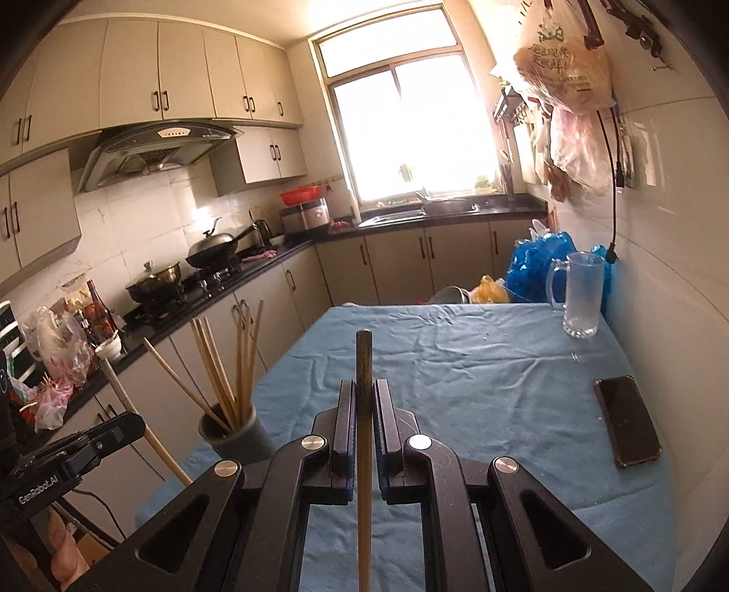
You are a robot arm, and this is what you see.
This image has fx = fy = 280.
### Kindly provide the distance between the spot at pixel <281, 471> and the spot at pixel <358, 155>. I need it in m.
about 2.372 metres

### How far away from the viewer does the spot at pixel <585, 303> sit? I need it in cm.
about 39.7 centimetres

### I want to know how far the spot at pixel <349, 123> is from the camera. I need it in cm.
about 190.8 centimetres

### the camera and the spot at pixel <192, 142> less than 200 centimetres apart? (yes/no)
yes

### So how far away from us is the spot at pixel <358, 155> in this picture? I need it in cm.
about 202.0 centimetres

